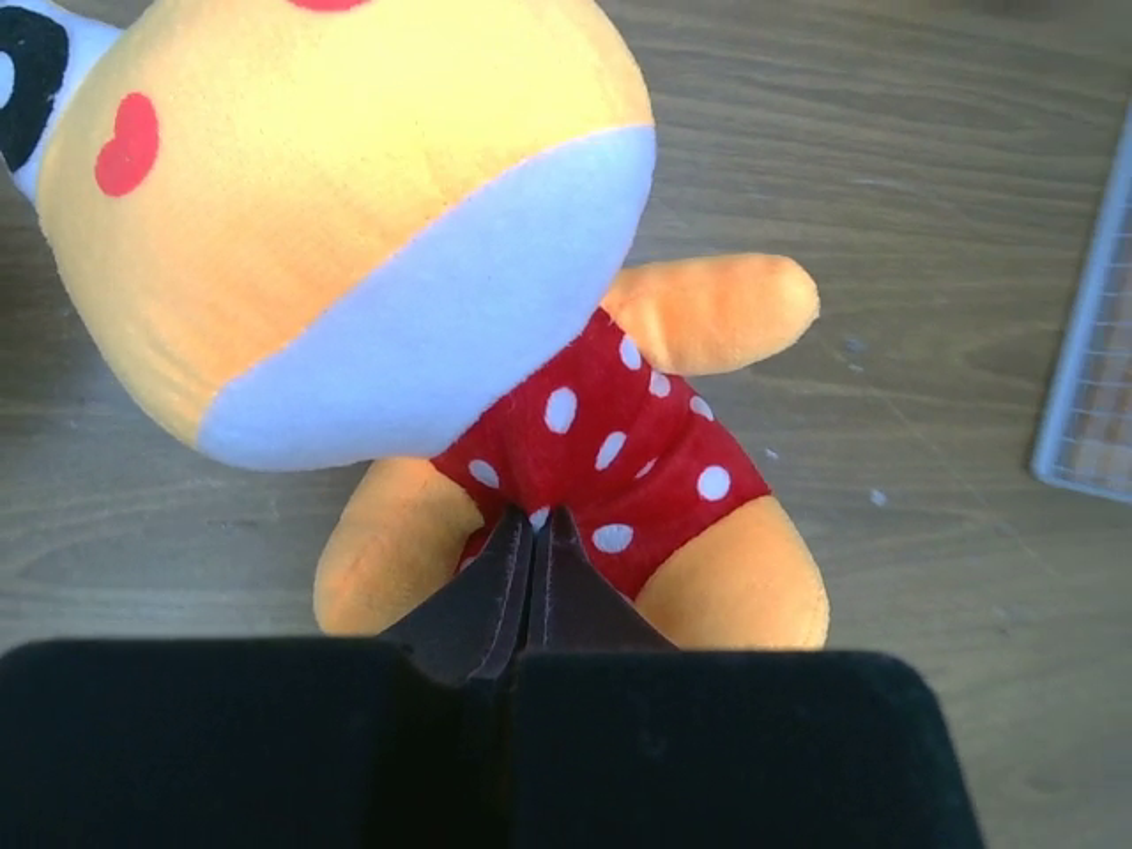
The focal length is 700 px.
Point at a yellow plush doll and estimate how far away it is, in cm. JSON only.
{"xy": [340, 221], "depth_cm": 8.9}
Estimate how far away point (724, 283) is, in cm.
13.4
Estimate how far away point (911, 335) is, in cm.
28.5
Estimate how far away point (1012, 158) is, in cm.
28.6
